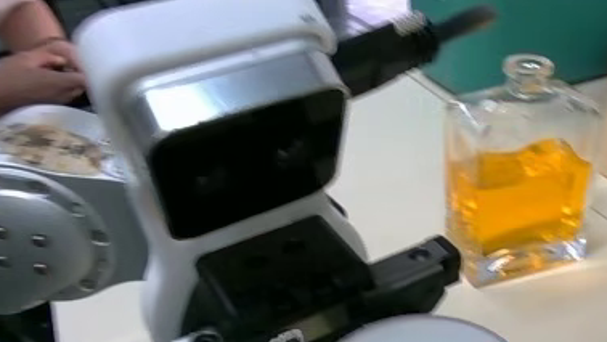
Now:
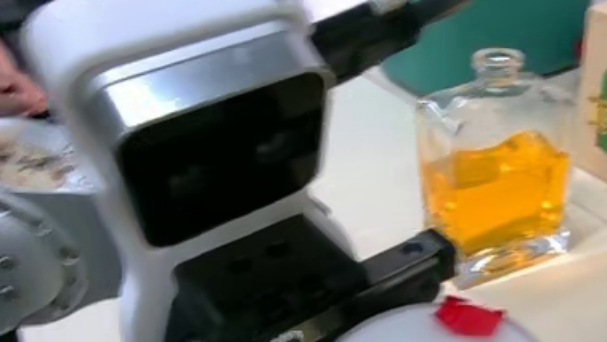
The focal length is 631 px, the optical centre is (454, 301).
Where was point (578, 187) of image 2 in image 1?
[600, 195]
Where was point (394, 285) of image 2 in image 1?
[399, 287]
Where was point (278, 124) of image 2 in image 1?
[305, 128]
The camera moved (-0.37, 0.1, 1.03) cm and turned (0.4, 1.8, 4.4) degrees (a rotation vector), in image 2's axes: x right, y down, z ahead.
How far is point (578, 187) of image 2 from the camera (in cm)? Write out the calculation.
Match in image 1: (600, 195)
Lens distortion: small
Without the rotation = (600, 195) rotated by (-0.4, -1.8, -4.4) degrees = (571, 190)
Disparity in x = 571 - 578 = -7 px, too small to triangulate
Estimated depth ≈ 52.4 cm
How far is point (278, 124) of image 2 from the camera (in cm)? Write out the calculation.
Match in image 1: (305, 128)
Lens distortion: small
Without the rotation = (305, 128) rotated by (-0.4, -1.8, -4.4) degrees = (271, 144)
Disparity in y = 144 - 124 = 20 px
Pixels from centre = 144 - 301 = -157 px
Depth = (focal length × move down - pixels from centre × move ahead) / disparity = (631 × 0.1 - (-157) × 1.03) / 20 = (63.1 - (-161.71)) / 20 = 224.81 / 20 = 11.2 cm
